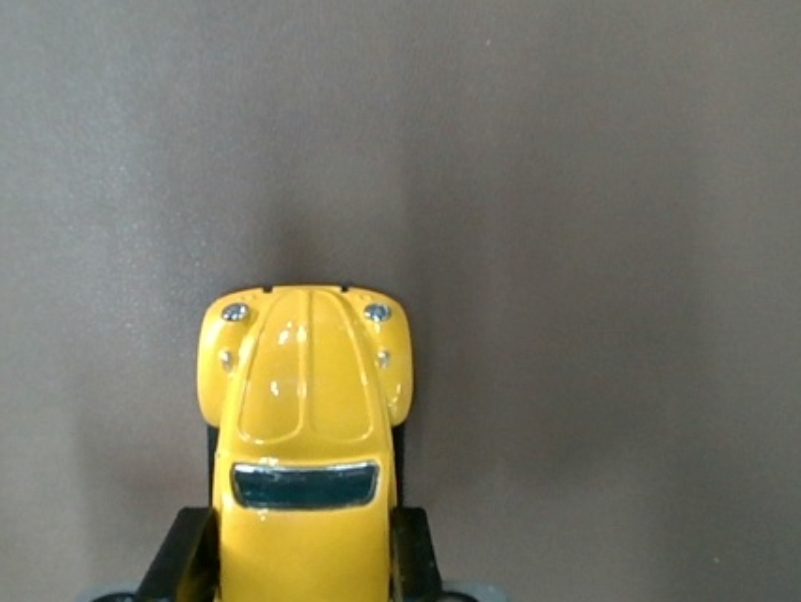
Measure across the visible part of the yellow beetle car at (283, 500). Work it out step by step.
Real span ≈ 3.8 cm
Opposite edges: (211, 500), (397, 500)
Span in the image = 397 - 211 = 186 px
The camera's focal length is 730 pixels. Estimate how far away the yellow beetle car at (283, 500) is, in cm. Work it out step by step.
Depth = focal length * real span / span in the image = 730 * 3.8 / 186 = 14.9 cm
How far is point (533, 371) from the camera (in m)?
0.177
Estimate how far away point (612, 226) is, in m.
0.175
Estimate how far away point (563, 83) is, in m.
0.172
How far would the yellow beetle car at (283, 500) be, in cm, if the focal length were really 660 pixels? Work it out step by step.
Depth = focal length * real span / span in the image = 660 * 3.8 / 186 = 13.5 cm
